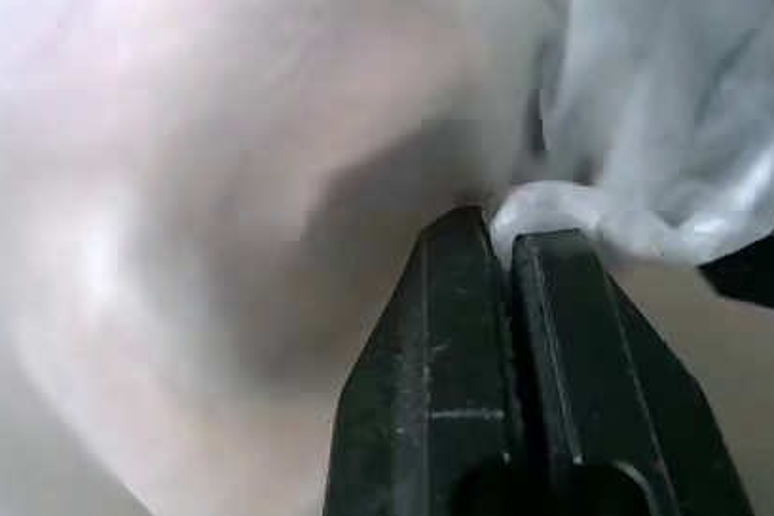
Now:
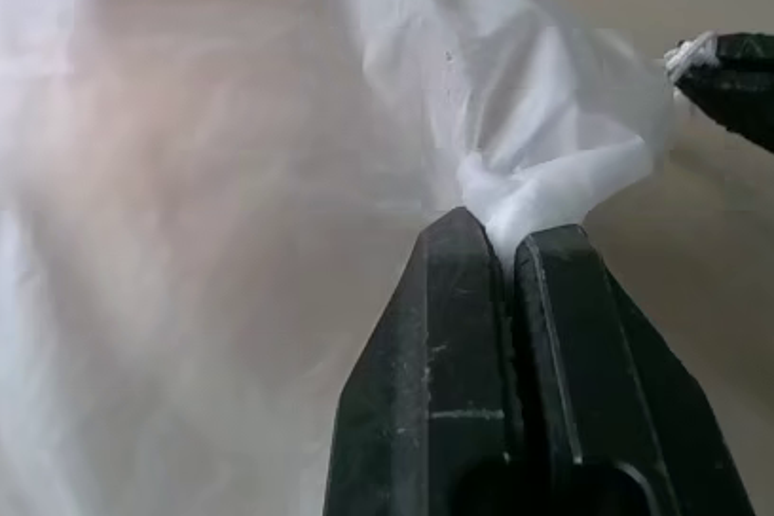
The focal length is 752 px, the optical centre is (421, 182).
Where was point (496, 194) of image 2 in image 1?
moved
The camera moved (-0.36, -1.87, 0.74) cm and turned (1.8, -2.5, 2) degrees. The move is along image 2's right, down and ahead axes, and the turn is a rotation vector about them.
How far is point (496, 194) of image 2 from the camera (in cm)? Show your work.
Same point in image 1: it moved, so can't triangulate
Depth by eye ≈ 9.3 cm
